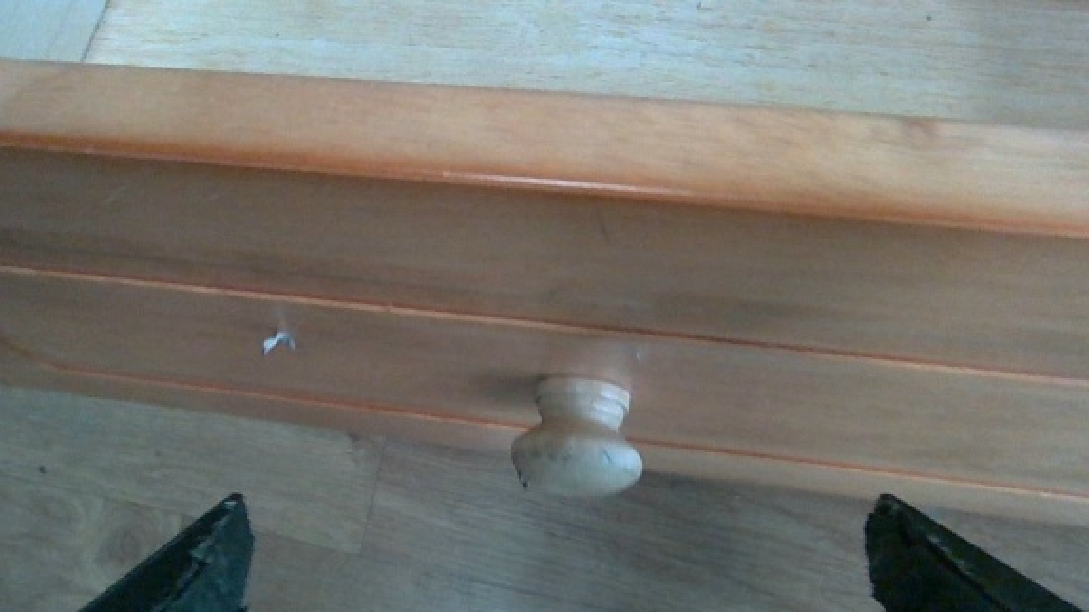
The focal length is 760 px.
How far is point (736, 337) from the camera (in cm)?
11.6
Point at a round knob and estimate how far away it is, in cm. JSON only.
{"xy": [578, 439], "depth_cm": 13.5}
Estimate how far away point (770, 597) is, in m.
0.44
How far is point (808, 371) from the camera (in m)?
0.12
